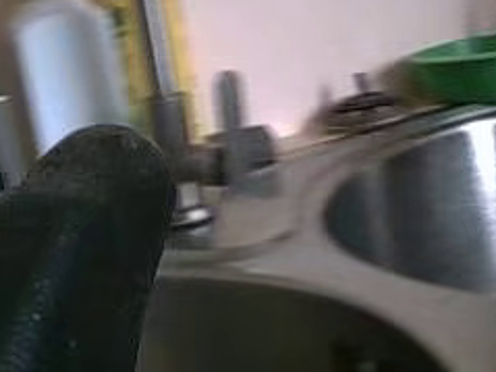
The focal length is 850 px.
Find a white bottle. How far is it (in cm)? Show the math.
Position in the image: (71, 71)
Endpoints: (11, 31), (104, 10)
Apparent size = √((104 − 11)² + (31 − 10)²) = 95 px
Real size ≈ 5.3 cm
Depth = focal length × real size ÷ apparent size = 850 × 5.3 ÷ 95 = 47.4 cm
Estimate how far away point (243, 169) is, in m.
0.46
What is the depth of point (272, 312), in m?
0.38
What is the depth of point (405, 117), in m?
0.65
